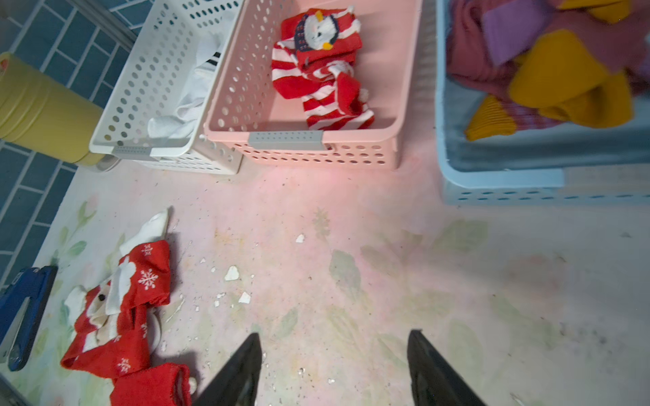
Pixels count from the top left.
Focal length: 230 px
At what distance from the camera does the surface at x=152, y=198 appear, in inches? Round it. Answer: Approx. 15in
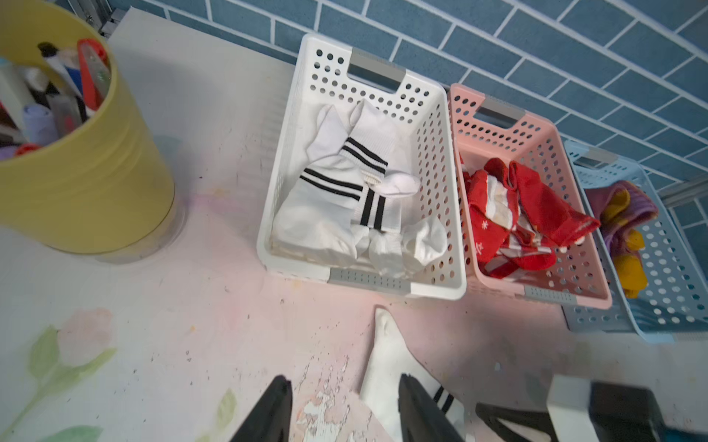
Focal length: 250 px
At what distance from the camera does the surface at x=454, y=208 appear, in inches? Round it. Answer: Approx. 11in
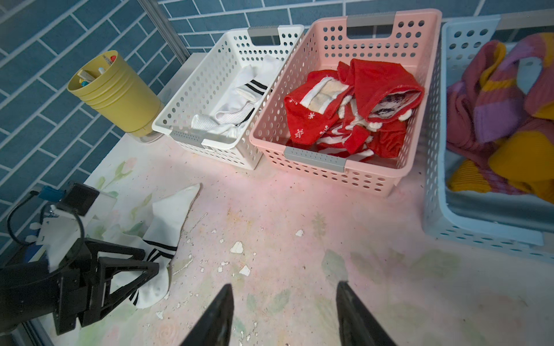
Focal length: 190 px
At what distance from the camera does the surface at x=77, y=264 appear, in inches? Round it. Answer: Approx. 8in
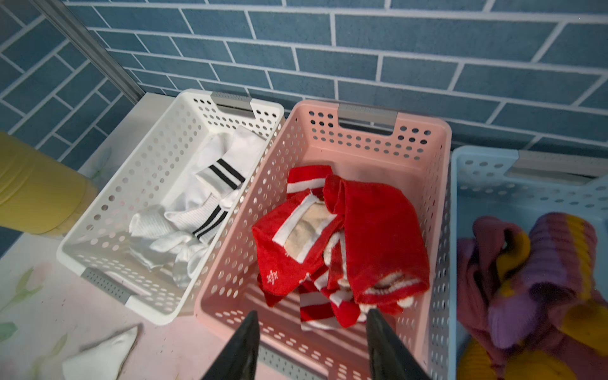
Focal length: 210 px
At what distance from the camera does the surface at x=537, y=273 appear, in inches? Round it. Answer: Approx. 6in
